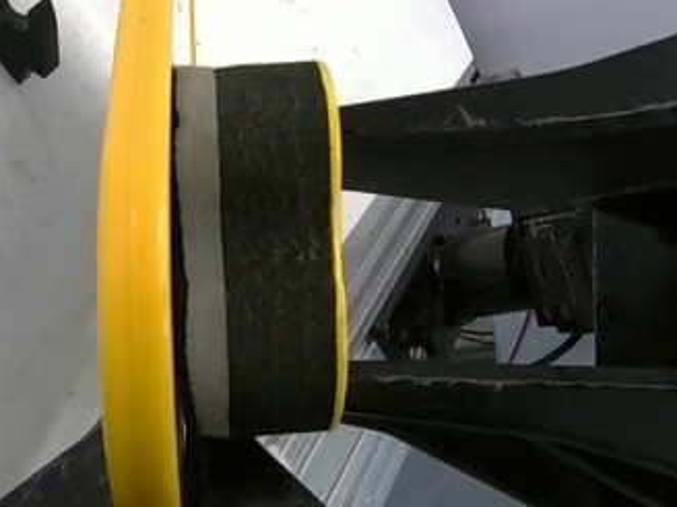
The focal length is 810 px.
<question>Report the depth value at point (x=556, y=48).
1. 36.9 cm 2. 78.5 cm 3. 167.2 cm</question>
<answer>2</answer>
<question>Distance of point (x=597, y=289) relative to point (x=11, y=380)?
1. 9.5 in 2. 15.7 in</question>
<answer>1</answer>
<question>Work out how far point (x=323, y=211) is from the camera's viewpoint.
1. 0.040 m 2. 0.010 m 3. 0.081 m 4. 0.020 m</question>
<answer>3</answer>
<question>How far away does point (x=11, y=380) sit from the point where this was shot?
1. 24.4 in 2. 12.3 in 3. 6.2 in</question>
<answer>2</answer>
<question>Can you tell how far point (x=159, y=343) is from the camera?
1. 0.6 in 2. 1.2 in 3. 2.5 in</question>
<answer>3</answer>
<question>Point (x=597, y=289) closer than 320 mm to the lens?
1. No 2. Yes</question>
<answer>2</answer>
